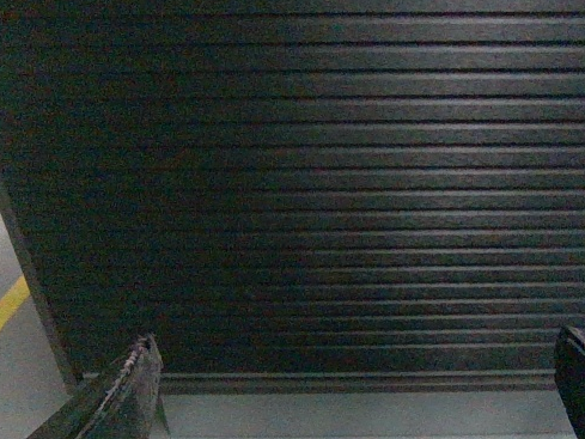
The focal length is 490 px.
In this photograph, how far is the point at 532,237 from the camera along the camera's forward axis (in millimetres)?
491

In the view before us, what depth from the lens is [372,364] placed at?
0.59 meters

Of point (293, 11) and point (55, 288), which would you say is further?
point (55, 288)

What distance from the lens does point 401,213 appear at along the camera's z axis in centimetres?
48.4

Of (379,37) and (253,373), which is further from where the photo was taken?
(253,373)

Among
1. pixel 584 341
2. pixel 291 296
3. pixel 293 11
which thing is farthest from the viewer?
pixel 291 296

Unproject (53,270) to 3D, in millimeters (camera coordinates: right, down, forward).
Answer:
(-263, 57, 537)

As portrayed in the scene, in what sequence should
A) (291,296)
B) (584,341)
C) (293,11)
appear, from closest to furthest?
(584,341) < (293,11) < (291,296)

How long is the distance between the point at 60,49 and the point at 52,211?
162 millimetres

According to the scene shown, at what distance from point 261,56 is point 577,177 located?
0.32 m

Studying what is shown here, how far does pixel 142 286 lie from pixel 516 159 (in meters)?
0.41

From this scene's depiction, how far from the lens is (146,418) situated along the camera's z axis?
0.09m

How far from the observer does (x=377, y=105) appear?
1.414 feet

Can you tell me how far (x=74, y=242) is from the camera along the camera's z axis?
0.52 meters

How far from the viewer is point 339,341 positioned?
0.57 metres

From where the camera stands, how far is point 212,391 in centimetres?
62.7

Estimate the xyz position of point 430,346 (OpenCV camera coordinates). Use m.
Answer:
(0.167, 0.154, 0.570)

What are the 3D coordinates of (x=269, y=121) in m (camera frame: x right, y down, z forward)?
(-0.020, -0.088, 0.441)

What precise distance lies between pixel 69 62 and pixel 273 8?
0.597ft

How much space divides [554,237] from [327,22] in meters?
0.32

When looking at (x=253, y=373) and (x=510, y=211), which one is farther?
(x=253, y=373)

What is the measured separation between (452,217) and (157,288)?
1.078ft

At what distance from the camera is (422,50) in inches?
16.22
